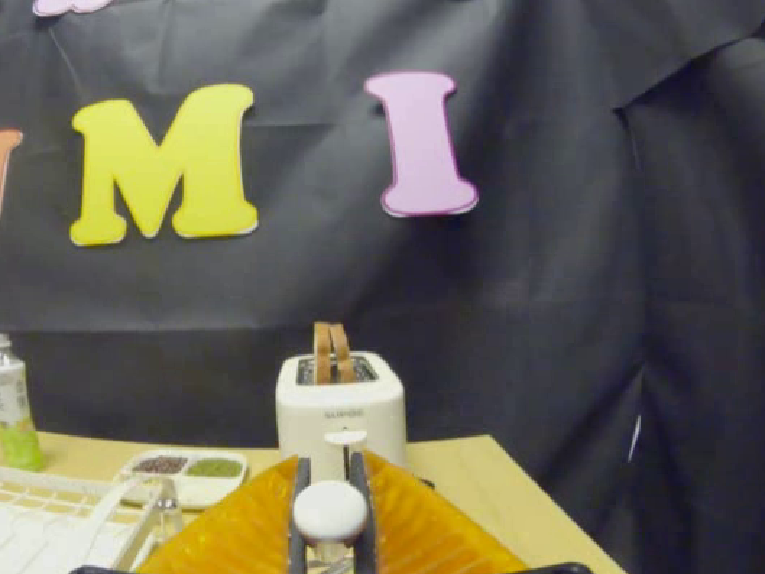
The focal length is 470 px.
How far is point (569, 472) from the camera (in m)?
0.745
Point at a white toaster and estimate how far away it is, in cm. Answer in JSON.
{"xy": [342, 404], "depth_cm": 38.6}
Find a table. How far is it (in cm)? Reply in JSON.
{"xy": [509, 476], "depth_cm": 48.3}
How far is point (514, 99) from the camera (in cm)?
78.3
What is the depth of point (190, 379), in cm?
72.6
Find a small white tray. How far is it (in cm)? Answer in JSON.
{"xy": [188, 473], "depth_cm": 52.6}
